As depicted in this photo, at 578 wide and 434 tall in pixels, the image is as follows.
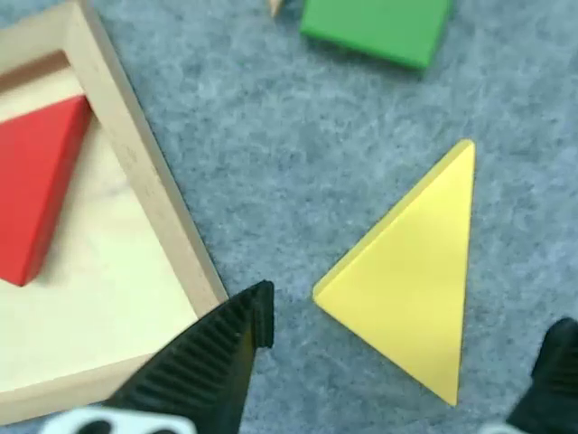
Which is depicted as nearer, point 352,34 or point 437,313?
point 352,34

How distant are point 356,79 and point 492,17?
39 mm

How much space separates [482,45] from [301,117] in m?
0.053

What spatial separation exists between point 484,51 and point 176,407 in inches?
4.52

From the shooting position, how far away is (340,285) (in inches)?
5.06

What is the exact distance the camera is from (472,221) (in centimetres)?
13.0

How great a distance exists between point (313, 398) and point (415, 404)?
0.129 ft

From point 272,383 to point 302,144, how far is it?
0.304ft

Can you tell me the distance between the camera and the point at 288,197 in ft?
0.422

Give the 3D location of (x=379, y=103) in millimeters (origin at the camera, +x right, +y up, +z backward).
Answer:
(23, 33, -117)

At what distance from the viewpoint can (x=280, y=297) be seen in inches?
5.60

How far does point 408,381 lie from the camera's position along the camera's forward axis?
153 millimetres

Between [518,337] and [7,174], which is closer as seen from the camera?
[7,174]

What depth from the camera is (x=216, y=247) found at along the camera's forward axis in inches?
5.36

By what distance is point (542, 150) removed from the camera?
12.1cm

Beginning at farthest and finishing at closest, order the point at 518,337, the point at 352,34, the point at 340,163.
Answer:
1. the point at 518,337
2. the point at 340,163
3. the point at 352,34

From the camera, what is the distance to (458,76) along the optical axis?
0.374 feet

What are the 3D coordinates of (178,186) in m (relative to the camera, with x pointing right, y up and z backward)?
(-0.038, 0.010, -0.129)

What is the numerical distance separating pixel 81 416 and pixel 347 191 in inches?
3.48

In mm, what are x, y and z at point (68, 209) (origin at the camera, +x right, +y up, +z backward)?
(-73, 3, -130)

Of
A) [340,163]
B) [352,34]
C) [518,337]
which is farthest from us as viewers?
[518,337]

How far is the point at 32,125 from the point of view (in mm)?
113

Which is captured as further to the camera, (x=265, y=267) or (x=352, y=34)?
(x=265, y=267)
